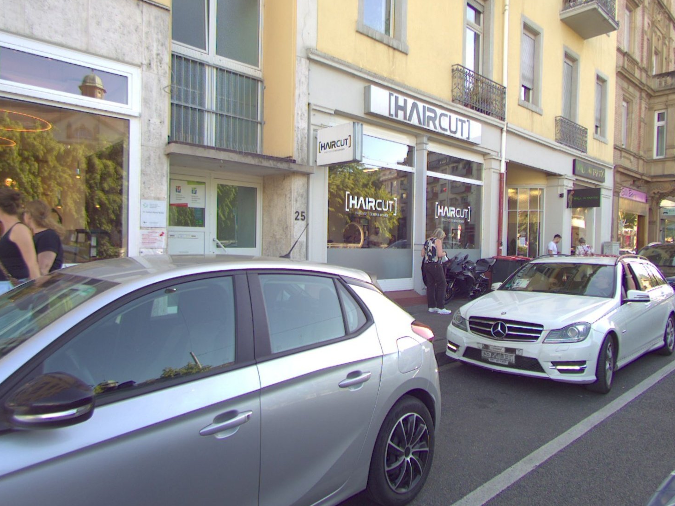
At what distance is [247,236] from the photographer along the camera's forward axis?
8.32m

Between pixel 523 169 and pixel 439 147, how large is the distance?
6107 mm

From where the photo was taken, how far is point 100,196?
737 cm

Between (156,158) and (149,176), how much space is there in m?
0.25

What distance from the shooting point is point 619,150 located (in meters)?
18.8

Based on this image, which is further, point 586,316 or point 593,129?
point 593,129

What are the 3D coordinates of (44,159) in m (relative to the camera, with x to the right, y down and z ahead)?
(-6.36, -1.96, 9.64)

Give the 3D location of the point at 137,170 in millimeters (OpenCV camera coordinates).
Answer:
(-2652, -1054, 5933)

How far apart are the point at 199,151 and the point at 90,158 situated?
9.32ft

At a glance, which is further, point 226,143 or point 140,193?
point 226,143

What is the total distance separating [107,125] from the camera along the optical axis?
7.08 metres

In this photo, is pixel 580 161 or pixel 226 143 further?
pixel 580 161

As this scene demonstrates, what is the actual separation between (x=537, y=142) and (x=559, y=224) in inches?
125

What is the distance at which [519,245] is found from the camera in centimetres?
1575

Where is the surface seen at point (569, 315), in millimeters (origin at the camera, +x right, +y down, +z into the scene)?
(2450, 637, 4980)

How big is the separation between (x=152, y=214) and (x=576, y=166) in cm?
1462

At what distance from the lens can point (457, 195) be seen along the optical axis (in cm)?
1479

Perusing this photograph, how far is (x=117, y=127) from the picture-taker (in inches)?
269

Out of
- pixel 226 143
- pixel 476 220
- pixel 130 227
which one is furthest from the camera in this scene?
pixel 476 220

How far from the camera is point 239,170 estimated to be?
25.8ft

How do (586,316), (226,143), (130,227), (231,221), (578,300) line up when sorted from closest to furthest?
(586,316), (578,300), (130,227), (226,143), (231,221)

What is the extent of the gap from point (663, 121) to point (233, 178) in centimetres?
2220

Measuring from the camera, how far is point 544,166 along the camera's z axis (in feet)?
47.4
